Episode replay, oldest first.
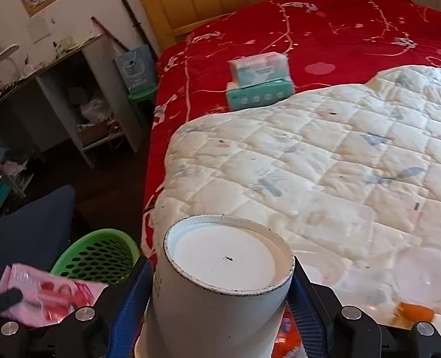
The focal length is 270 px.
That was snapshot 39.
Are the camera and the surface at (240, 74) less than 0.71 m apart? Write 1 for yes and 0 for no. 1
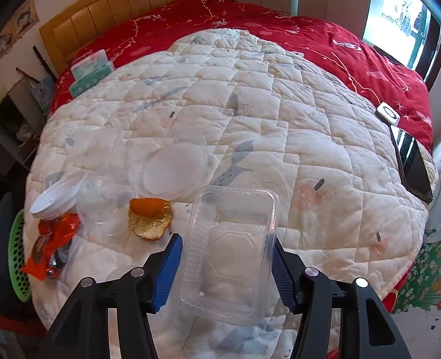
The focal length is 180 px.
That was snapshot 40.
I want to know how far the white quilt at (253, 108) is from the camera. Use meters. Roughly 0.246 m from the viewpoint.
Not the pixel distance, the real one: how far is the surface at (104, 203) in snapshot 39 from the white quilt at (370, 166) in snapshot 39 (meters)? The distance is about 1.352 m.
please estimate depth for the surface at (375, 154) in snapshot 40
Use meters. About 0.182 m from the camera.
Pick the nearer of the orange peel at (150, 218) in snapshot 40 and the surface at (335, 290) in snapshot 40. The surface at (335, 290) in snapshot 40, by the look of it.
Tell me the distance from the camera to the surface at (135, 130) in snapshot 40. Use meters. About 0.246 m.
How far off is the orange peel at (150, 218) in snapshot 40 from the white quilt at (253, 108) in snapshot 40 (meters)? Looks like 0.199 m.
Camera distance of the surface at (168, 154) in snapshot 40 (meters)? 0.213 m.
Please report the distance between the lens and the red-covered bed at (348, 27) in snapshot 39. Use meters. It's roughly 1.027 m from the lens.
